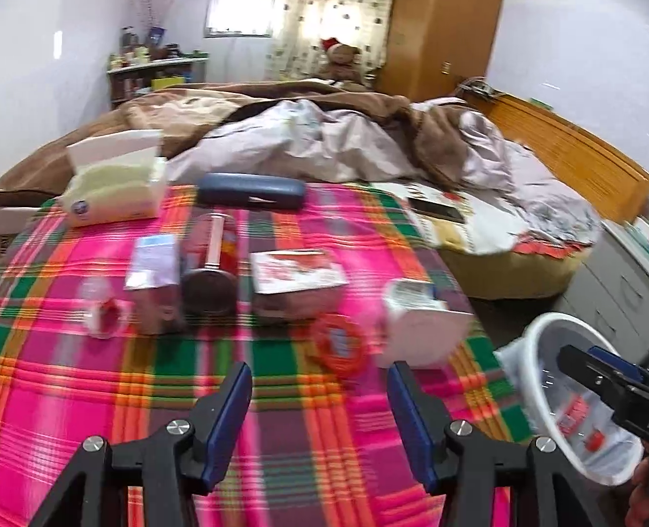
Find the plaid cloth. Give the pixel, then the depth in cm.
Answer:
(75, 394), 15.3 cm

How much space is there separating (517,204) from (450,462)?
114.3 cm

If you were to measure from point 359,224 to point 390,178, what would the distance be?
511mm

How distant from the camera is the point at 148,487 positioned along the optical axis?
4.6cm

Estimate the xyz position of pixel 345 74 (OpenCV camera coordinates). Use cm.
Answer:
(17.8, -155.6, 215.5)

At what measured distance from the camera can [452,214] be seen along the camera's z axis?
751mm

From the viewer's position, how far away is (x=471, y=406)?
0.21m

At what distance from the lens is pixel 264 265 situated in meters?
0.24

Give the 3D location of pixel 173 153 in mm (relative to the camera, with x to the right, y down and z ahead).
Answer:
(-278, -212, 495)

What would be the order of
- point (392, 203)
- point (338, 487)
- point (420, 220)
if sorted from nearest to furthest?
1. point (338, 487)
2. point (392, 203)
3. point (420, 220)

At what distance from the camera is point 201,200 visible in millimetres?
374

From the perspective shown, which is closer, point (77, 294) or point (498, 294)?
point (77, 294)

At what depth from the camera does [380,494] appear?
5.79 inches

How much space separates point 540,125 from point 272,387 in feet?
5.68

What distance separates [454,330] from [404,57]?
2238mm

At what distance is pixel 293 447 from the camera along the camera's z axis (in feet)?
0.55

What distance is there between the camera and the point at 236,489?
13.8 cm

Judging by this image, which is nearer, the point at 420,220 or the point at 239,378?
the point at 239,378
